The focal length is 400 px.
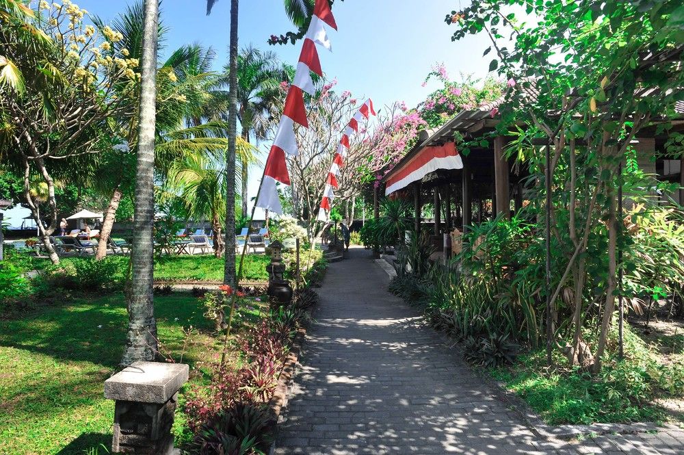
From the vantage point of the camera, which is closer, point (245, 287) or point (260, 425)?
point (260, 425)

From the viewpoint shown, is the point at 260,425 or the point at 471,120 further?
the point at 471,120

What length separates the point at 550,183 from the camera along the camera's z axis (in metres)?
4.65

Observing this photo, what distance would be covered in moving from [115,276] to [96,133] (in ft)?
12.6

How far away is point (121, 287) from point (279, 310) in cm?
542

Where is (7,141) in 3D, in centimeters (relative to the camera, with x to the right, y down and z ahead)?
(-722, -184, 870)

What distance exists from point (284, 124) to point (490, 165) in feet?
25.6

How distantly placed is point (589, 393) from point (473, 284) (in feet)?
7.12

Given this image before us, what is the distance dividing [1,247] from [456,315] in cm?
1296

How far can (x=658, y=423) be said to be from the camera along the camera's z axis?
3398mm

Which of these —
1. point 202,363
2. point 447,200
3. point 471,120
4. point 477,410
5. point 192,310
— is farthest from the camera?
point 447,200

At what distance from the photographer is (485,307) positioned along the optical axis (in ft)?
18.1

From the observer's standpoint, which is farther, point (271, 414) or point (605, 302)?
point (605, 302)

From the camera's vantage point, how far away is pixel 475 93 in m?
18.8

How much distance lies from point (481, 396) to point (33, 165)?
40.3 feet

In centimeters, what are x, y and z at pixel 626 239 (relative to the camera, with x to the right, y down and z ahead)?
(302, 12, 429)

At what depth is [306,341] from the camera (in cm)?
624

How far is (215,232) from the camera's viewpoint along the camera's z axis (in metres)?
15.9

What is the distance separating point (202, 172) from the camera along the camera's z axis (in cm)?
1382

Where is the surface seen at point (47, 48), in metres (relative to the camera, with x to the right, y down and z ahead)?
(-6.29, -3.81, 8.62)

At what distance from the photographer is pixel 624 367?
4.05 meters

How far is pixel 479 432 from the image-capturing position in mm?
3488

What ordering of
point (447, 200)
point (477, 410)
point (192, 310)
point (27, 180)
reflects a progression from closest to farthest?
point (477, 410) < point (192, 310) < point (27, 180) < point (447, 200)
